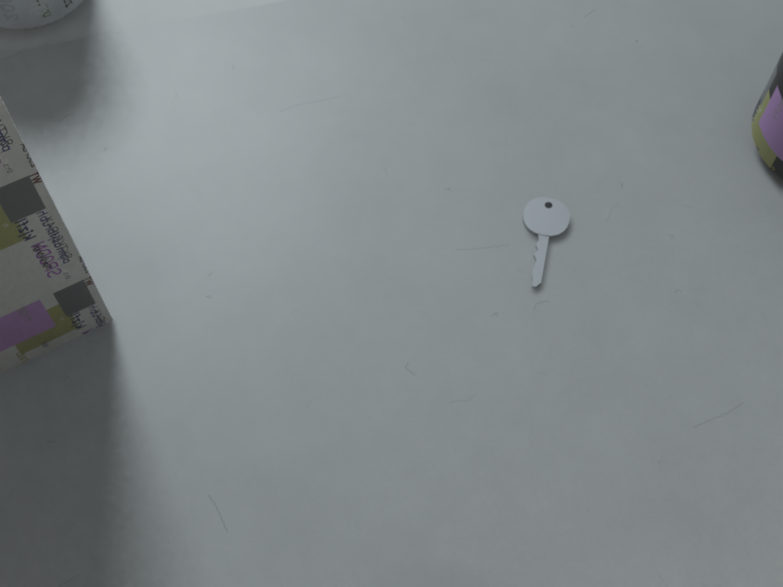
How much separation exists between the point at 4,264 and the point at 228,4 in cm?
24.9

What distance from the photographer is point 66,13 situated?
57.2cm

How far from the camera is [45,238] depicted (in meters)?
0.403

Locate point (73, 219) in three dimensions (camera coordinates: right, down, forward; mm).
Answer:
(-163, -38, 505)

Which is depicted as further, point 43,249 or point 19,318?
point 19,318

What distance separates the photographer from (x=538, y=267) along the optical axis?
0.489 meters

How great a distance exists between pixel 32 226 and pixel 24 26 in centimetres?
22.4

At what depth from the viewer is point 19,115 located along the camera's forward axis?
0.538 m

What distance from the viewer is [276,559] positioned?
0.419 metres

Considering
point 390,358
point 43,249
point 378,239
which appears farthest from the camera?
point 378,239

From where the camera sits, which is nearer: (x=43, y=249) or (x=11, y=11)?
(x=43, y=249)

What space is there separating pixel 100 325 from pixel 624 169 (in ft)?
0.917

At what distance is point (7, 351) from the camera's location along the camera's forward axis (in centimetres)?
45.0

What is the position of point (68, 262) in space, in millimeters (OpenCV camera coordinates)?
(-139, -13, 423)

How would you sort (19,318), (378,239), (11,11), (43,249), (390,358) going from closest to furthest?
(43,249)
(19,318)
(390,358)
(378,239)
(11,11)

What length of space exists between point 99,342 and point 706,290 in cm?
29.6

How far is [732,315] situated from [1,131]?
1.105ft

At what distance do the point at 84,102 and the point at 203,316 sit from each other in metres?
0.155

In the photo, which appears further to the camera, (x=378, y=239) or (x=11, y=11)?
(x=11, y=11)

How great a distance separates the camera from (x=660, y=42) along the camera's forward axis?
22.34 inches

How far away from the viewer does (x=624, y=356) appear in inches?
18.40

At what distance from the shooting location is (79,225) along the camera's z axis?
503 mm

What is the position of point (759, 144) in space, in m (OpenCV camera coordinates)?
(0.193, -0.078, 0.518)
